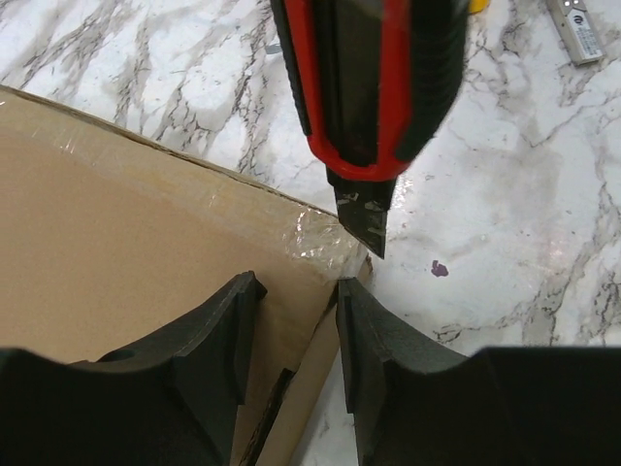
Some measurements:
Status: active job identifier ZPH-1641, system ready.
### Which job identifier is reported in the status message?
The reported job identifier is ZPH-1641.

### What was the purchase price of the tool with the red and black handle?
The photo cannot tell.

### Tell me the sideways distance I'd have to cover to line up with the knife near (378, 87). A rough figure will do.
right: 18 millimeters

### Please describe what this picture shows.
A red and black utility knife is positioned above the corner of a taped brown cardboard box on a marbled surface, with black gripper fingers in the foreground.

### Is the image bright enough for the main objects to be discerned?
Yes, the scene is lit well enough for the main objects to be discerned.

